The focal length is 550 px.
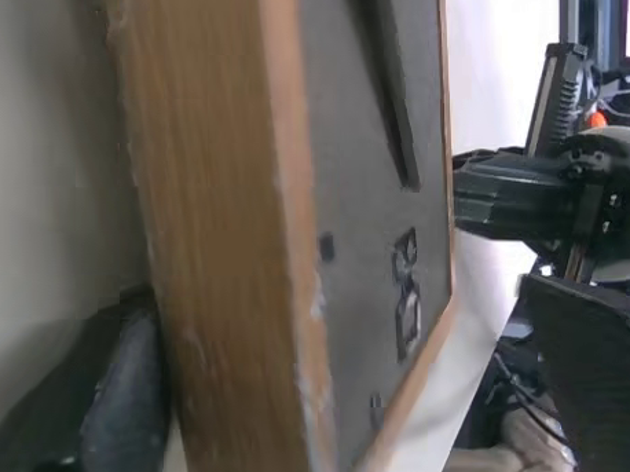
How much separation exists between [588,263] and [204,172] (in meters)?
0.18

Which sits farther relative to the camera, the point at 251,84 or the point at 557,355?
the point at 557,355

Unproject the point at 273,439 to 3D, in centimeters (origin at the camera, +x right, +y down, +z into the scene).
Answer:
(-0.6, 2.8, 7.3)

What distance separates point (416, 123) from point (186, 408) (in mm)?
84

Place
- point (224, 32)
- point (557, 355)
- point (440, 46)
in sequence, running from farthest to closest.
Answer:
point (440, 46) > point (557, 355) > point (224, 32)

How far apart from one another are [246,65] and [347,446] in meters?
0.06

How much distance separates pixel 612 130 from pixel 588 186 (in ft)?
0.10

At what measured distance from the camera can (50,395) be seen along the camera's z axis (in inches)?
2.37

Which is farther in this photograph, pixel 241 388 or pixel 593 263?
pixel 593 263

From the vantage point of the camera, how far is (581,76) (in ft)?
0.77

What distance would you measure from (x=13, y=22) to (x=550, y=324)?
9.4 cm

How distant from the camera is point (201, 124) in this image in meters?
0.07

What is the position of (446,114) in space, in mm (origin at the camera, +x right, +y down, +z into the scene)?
(41, -38, 174)

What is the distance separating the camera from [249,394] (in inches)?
2.86

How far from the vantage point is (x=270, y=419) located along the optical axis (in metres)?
0.07

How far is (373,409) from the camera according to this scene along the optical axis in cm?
10.7

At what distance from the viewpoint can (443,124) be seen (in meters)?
0.16

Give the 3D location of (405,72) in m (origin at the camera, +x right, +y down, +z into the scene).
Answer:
(0.019, -0.035, 0.118)

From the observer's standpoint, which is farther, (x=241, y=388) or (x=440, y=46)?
(x=440, y=46)

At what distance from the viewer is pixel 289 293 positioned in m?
0.07

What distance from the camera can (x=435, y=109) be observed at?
15.1 centimetres

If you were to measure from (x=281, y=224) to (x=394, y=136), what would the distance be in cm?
6.1

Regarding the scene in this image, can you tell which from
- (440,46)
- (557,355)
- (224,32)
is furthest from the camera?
(440,46)
